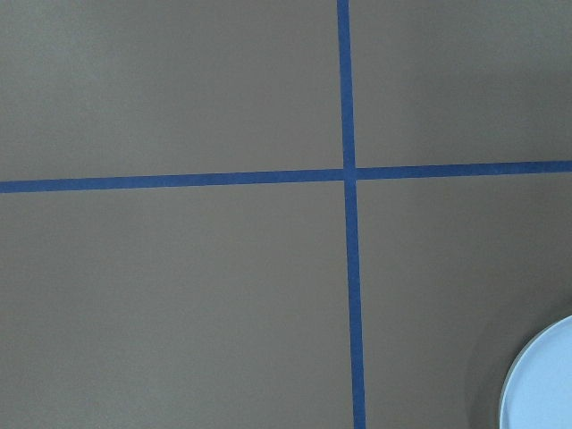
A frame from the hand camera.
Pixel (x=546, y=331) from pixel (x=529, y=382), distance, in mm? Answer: 49 mm
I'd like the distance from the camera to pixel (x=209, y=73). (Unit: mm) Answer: 359 mm
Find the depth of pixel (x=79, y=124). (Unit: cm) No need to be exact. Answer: 36 cm
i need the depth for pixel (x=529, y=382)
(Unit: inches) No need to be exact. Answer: 13 in
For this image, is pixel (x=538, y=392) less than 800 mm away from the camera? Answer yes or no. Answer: yes
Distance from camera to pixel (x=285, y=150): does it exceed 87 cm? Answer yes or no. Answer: no
